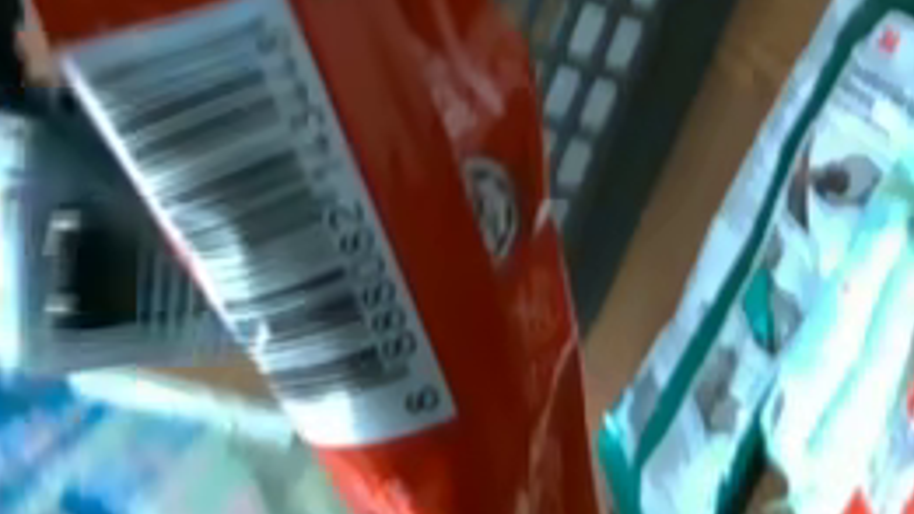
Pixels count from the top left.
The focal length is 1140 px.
- required jaw opening for the barcode near (197, 82): 14 millimetres.
- estimated depth of the barcode near (197, 82): 78 millimetres.
